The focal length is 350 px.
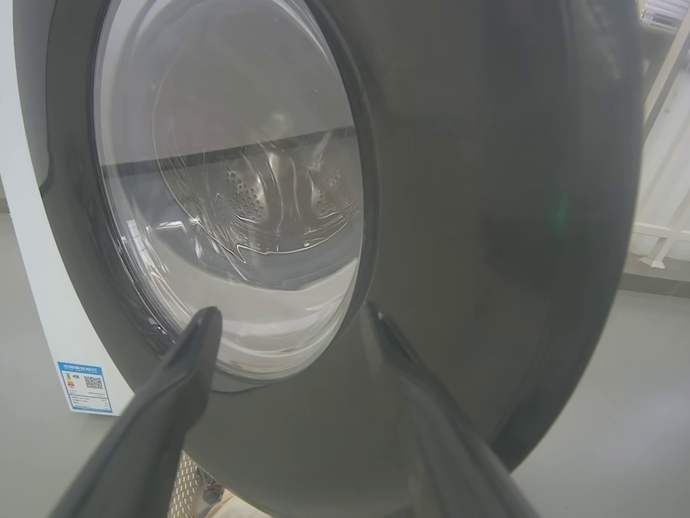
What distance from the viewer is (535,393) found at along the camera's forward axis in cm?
13.2

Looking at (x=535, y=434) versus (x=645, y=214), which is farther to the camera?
(x=645, y=214)

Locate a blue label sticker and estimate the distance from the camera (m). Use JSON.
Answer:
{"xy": [85, 387], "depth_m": 0.491}

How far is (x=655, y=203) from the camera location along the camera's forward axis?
4.909 feet

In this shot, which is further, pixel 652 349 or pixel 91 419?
pixel 652 349

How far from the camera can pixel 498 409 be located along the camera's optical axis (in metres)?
0.139

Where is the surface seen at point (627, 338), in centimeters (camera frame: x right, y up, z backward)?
(87.0, -24.7, -115.0)

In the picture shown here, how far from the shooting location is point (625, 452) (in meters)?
0.727

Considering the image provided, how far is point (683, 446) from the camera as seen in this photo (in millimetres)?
775

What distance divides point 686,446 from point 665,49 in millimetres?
1236

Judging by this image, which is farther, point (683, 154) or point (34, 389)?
point (683, 154)

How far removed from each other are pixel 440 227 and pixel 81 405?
643mm

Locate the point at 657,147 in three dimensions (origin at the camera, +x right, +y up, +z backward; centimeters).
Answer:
(114.5, 41.1, -139.8)

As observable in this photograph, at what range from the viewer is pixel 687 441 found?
0.793 meters

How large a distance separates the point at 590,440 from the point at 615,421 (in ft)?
0.384

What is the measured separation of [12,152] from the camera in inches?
13.19

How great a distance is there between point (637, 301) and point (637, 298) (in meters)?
0.032

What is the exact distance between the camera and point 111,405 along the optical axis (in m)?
0.513
